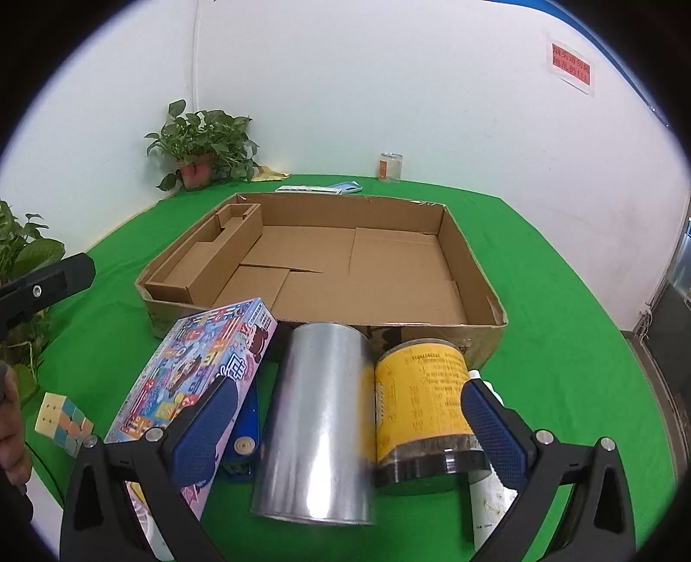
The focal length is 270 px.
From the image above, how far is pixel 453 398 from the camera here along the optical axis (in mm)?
159

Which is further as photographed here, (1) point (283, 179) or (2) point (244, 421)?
(1) point (283, 179)

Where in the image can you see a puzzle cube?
(64, 422)

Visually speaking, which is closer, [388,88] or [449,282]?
[449,282]

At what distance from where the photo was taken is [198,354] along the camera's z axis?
184 mm

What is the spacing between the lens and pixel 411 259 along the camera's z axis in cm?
42.7

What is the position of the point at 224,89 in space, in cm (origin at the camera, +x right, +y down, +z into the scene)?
(-50.3, -85.5, 74.0)

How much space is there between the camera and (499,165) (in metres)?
0.810

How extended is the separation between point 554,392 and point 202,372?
36.4cm

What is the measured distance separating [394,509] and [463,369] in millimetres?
128

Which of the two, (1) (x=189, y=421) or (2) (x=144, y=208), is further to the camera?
(2) (x=144, y=208)

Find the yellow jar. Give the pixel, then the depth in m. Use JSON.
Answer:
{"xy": [423, 401], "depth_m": 0.159}

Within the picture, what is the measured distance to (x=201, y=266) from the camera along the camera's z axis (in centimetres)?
31.8

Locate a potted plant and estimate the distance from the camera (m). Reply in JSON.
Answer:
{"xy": [203, 147], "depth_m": 0.743}

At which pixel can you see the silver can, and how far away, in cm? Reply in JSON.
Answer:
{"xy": [320, 424], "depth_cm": 15.2}

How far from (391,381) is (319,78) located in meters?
1.015

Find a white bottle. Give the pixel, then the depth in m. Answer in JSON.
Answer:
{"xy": [487, 505], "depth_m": 0.132}

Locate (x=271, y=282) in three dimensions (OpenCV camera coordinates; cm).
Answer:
(-11.2, -2.3, 37.8)

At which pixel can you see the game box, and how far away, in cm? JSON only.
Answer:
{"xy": [194, 381], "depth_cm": 15.9}

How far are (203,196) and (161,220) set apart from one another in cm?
20.6

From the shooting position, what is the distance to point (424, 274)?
0.395 meters

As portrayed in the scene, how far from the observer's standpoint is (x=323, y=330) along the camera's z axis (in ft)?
0.706

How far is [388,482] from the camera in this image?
0.427ft
